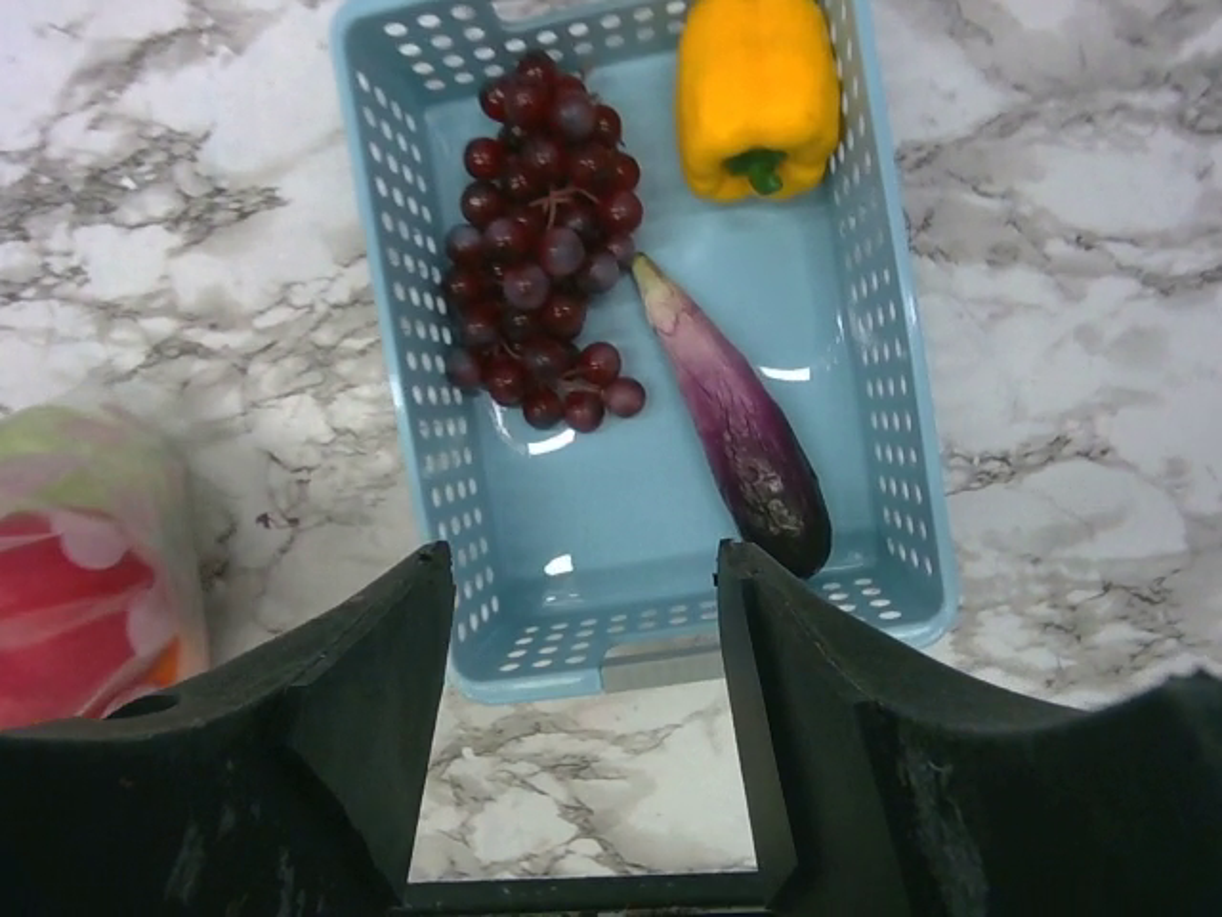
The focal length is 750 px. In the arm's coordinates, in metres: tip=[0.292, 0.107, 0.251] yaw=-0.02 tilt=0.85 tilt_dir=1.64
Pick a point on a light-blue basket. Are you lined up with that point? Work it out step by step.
Light-blue basket: at (583, 539)
Spot straight below the gripper: (658, 490)
Gap right in the picture: about -0.038 m
Gap up in the picture: about -0.026 m
Picture right, in the arm's axes = (cos(yaw), sin(yaw)) = (cos(-0.02), sin(-0.02)) = (1.000, -0.020)
Picture up, in the arm's axes = (-sin(yaw), cos(yaw)) = (0.020, 1.000)
Move = gap right * picture right + gap up * picture up = -0.038 * (1.000, -0.020) + (-0.026) * (0.020, 1.000) = (-0.039, -0.025) m
Goal = tip + move = (0.292, 0.107) + (-0.039, -0.025) = (0.253, 0.082) m
Length of the move = sqrt((-0.039)^2 + (-0.025)^2) = 0.046 m
Lined up (within 0.02 m)? 0.046 >= 0.02, so no
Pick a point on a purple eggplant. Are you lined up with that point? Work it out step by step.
Purple eggplant: at (766, 478)
Spot straight below the gripper: (658, 490)
Gap right in the picture: about 0.052 m
Gap up in the picture: about 0.007 m
Picture right, in the arm's axes = (cos(yaw), sin(yaw)) = (cos(-0.02), sin(-0.02)) = (1.000, -0.020)
Picture up, in the arm's axes = (-sin(yaw), cos(yaw)) = (0.020, 1.000)
Move = gap right * picture right + gap up * picture up = 0.052 * (1.000, -0.020) + 0.007 * (0.020, 1.000) = (0.052, 0.006) m
Goal = tip + move = (0.292, 0.107) + (0.052, 0.006) = (0.344, 0.113) m
Length of the move = sqrt(0.052^2 + 0.006^2) = 0.052 m
Lined up (within 0.02 m)? 0.052 >= 0.02, so no
